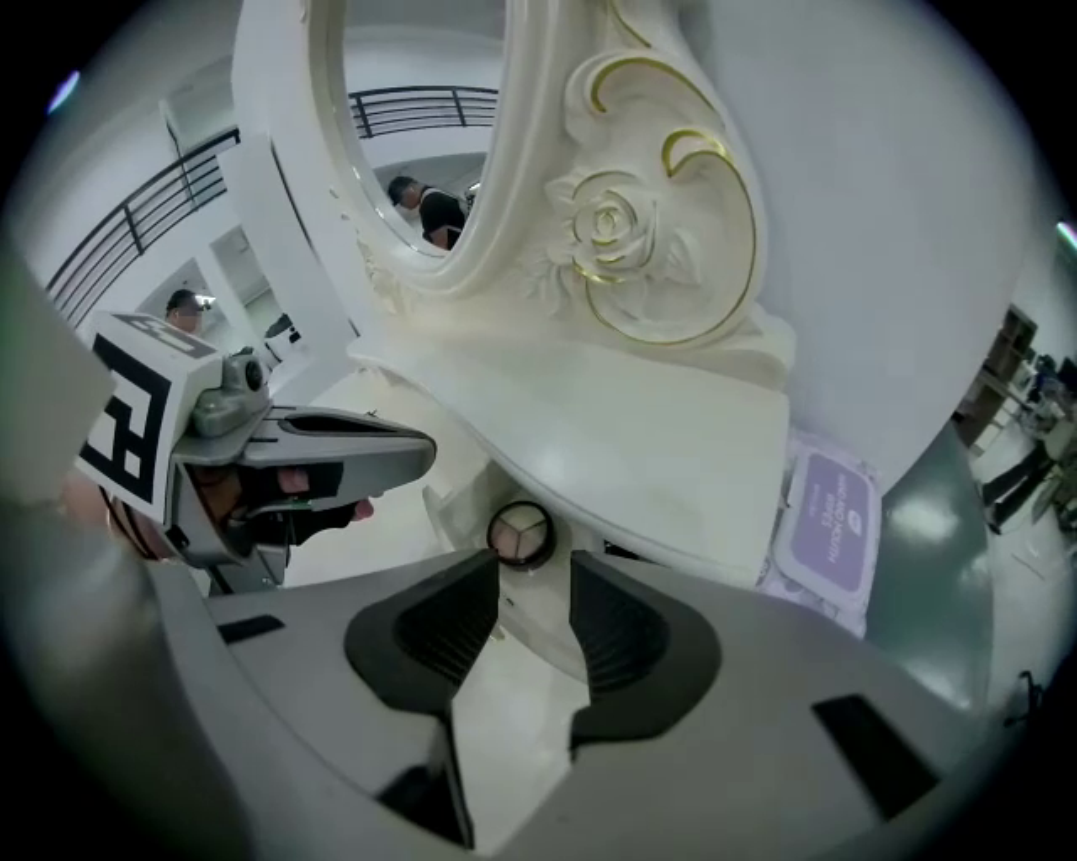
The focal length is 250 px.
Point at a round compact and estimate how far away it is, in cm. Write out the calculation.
Pixel: (522, 537)
Opposite edges: (521, 501), (521, 569)
Span in pixels = 569 - 501 = 68 px
True span ≈ 4.8 cm
Distance = focal length × true span / span in pixels = 250 × 4.8 / 68 = 17.6 cm
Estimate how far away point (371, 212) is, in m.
0.31
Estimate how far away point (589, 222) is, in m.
0.13
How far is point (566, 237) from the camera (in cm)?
16.2
